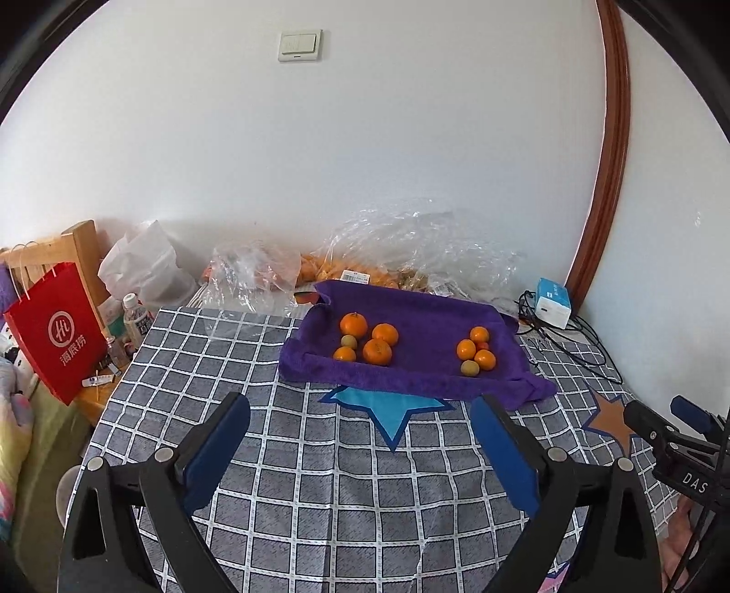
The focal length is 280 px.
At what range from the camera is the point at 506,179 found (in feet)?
1.737

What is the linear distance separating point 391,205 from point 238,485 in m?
0.569

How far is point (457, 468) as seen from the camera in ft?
0.890

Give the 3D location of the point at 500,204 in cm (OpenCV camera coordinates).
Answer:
(33.0, -26.6, 56.3)

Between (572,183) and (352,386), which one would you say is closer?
(352,386)

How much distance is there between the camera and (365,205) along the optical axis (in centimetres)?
57.5

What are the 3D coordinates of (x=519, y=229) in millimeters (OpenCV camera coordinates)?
(396, -217, 592)

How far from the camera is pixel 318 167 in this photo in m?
0.530

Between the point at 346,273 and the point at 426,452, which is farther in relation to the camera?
the point at 346,273

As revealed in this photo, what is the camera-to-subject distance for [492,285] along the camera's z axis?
1.919 feet

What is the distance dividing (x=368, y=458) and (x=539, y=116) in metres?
0.767

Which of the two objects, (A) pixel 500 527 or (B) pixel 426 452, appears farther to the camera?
(B) pixel 426 452

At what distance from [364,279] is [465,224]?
0.270 metres

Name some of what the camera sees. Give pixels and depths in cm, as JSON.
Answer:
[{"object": "purple towel", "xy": [410, 373], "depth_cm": 35.1}, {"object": "checked tablecloth", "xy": [319, 478], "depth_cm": 25.2}]

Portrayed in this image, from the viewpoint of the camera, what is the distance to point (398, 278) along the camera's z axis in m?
0.576

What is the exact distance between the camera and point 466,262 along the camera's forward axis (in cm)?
56.8

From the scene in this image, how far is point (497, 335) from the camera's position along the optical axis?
1.465 feet

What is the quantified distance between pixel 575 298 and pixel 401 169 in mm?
610
